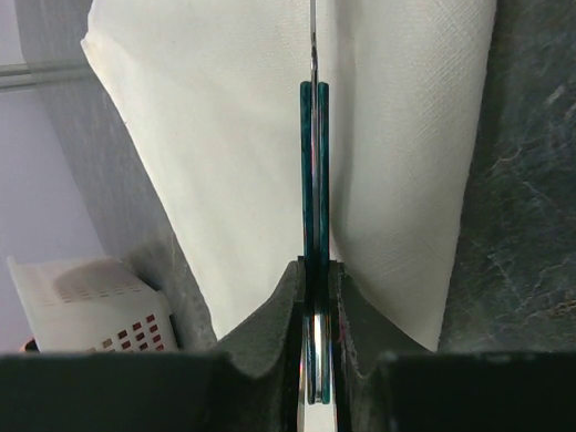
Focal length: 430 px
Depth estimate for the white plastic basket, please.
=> ~37.0 cm
